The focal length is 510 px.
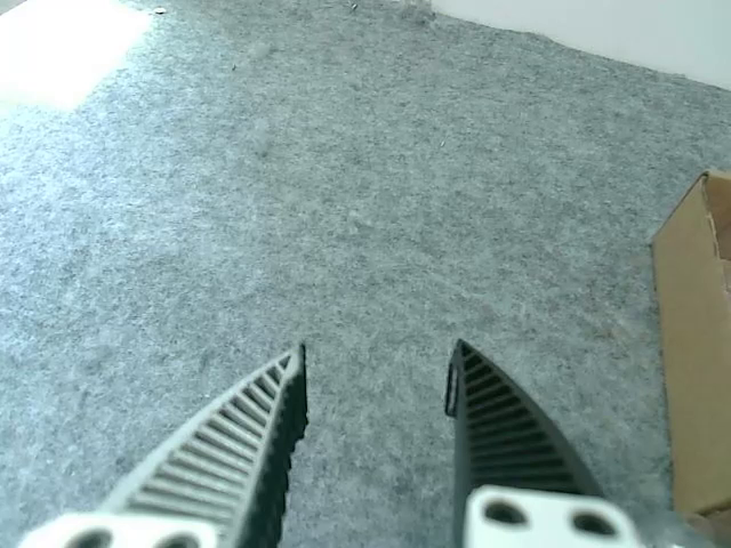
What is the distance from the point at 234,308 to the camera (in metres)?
0.235

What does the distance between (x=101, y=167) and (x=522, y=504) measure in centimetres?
28.1

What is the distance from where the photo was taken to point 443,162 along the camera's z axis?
28.2cm

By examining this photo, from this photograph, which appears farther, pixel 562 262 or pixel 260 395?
pixel 562 262

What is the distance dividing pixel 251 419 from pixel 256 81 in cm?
27.0

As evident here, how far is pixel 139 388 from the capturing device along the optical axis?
21.6 centimetres

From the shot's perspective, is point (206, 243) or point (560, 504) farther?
point (206, 243)

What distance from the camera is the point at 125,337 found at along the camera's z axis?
0.228 meters

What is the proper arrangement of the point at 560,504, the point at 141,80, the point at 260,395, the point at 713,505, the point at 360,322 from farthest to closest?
the point at 141,80
the point at 360,322
the point at 713,505
the point at 260,395
the point at 560,504

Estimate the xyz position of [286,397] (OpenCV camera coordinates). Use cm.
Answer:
(-1.6, 2.5, 10.7)

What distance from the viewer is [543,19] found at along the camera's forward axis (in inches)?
14.40

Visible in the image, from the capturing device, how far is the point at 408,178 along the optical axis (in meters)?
0.276

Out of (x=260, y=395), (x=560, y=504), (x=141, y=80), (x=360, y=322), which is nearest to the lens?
(x=560, y=504)

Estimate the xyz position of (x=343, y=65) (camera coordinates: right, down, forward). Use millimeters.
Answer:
(-13, -136, 328)

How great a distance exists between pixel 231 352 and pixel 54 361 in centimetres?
7.6

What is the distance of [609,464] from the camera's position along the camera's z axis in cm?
19.7

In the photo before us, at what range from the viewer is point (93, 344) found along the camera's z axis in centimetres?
22.7

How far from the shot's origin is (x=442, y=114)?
303 mm

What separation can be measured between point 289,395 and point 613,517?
0.207 feet

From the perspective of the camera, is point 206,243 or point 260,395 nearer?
point 260,395

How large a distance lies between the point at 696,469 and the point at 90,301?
0.848ft

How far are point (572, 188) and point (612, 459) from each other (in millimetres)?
139

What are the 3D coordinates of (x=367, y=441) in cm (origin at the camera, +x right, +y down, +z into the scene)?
(0.1, 6.4, 20.3)
